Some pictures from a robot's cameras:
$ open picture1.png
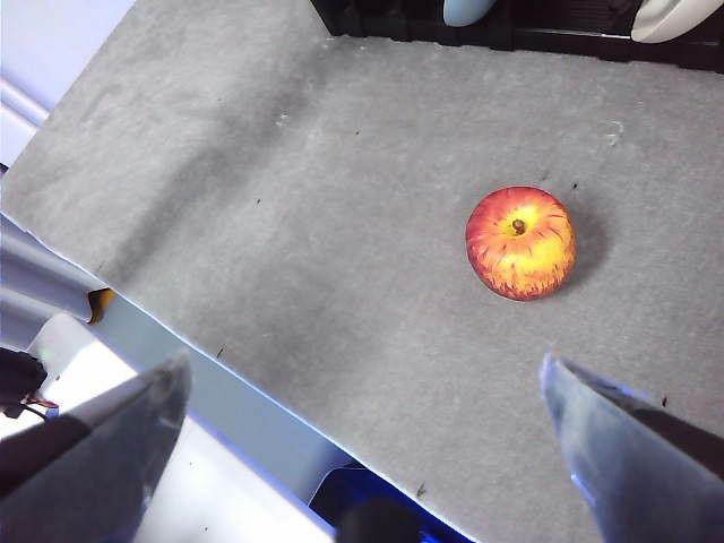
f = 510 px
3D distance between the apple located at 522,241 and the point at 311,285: 19.8 cm.
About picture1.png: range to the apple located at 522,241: 31.8 cm.
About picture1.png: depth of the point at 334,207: 47.5 cm.
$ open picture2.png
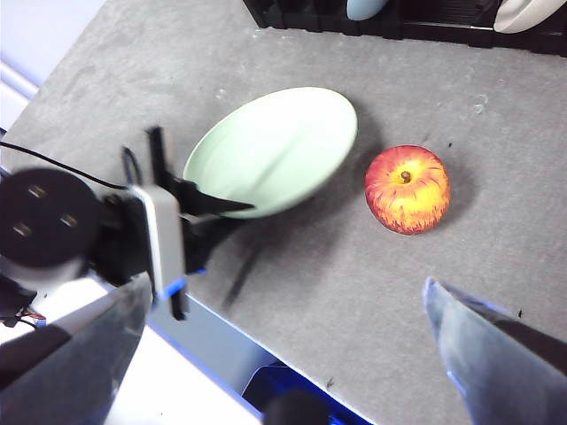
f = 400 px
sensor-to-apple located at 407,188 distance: 31.9 cm.
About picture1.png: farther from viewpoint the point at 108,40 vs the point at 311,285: The point at 108,40.
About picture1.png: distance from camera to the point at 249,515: 38.0 cm.
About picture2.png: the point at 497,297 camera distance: 31.9 cm.
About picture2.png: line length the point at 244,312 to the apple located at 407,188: 20.3 cm.
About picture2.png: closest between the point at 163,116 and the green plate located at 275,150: The green plate located at 275,150.
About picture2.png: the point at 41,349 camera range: 8.3 cm.
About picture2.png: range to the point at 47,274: 24.1 cm.
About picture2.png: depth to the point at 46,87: 77.3 cm.
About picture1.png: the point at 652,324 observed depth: 32.8 cm.
